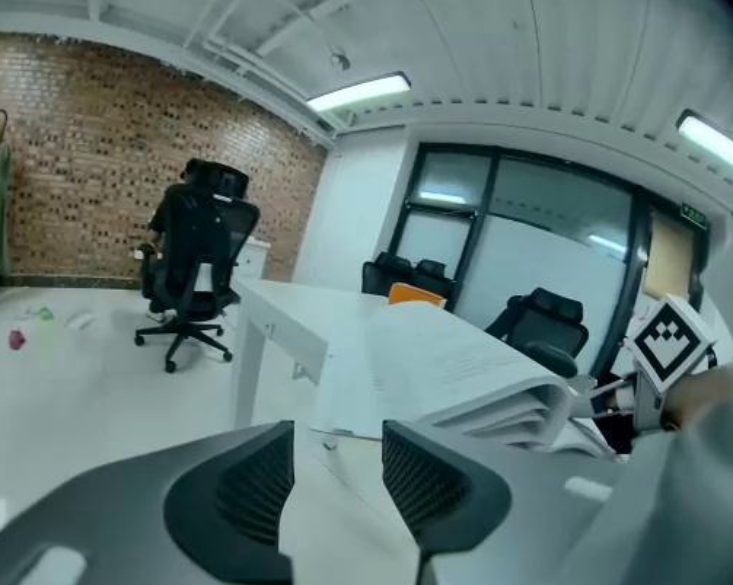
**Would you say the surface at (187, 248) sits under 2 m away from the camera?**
yes

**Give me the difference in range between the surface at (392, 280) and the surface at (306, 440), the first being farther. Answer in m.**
1.02 m

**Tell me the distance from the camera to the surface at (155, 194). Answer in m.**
1.54 m

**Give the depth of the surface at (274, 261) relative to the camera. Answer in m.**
2.99 m

